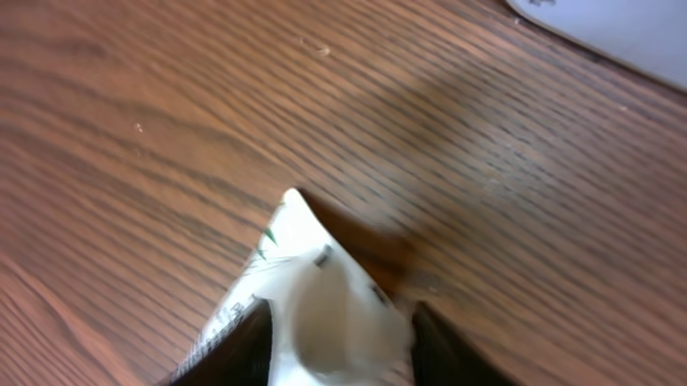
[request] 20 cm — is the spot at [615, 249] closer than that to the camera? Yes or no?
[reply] Yes
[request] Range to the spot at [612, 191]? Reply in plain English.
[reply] The camera is separated from the spot at [612, 191] by 12 cm.
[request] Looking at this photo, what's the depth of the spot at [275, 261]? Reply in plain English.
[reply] From the viewpoint of this photo, the spot at [275, 261] is 13 cm away.
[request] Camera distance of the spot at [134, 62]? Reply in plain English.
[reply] The estimated depth of the spot at [134, 62] from the camera is 15 cm.
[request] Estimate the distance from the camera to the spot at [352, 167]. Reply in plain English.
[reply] The picture puts the spot at [352, 167] at a depth of 13 cm.
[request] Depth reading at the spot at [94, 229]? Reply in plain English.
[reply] In camera coordinates, the spot at [94, 229] has a depth of 16 cm.
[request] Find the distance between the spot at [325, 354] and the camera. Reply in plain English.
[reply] The spot at [325, 354] appears at a camera distance of 10 cm.
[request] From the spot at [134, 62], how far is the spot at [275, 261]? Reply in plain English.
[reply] The real-world distance between the spot at [134, 62] and the spot at [275, 261] is approximately 11 cm.
